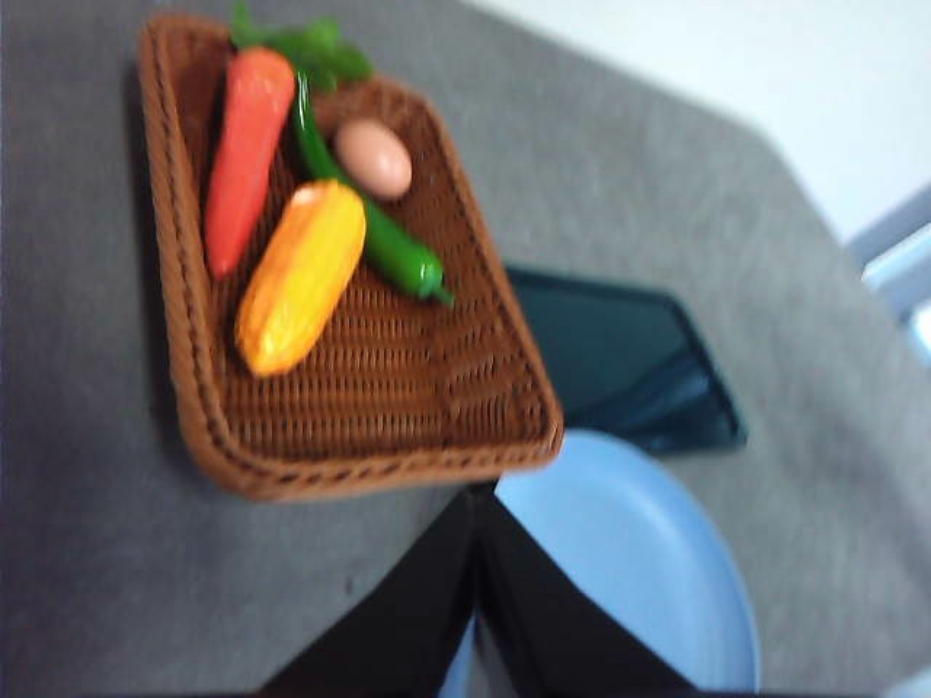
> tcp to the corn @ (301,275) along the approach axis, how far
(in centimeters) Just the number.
22
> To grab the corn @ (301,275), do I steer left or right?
left
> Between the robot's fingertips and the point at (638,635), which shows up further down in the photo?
the point at (638,635)
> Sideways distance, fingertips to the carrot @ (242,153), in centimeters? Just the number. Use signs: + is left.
13
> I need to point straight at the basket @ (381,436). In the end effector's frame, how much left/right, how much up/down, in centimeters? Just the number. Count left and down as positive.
(5, 10)
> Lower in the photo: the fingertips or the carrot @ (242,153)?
the fingertips
